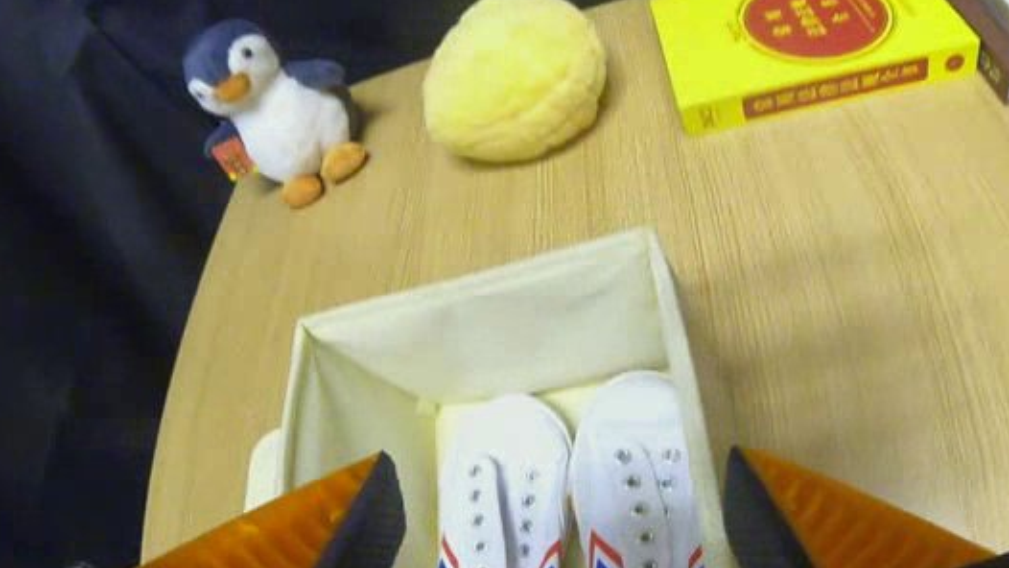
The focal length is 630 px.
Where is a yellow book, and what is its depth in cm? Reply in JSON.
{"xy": [829, 27], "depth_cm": 46.1}
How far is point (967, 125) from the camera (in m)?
0.39
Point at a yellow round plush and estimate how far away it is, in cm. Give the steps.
Position in the image: (513, 79)
Endpoints: (426, 76), (605, 76)
Size in the image = 605 - 426 = 179 px
Real size ≈ 14.3 cm
Depth = focal length × real size / size in the image = 630 × 14.3 / 179 = 50.3 cm
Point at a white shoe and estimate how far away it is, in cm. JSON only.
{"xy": [505, 463], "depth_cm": 31.5}
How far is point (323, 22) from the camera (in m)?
0.76
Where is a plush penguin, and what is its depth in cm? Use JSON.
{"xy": [282, 104], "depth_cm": 55.3}
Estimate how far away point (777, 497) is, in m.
0.12
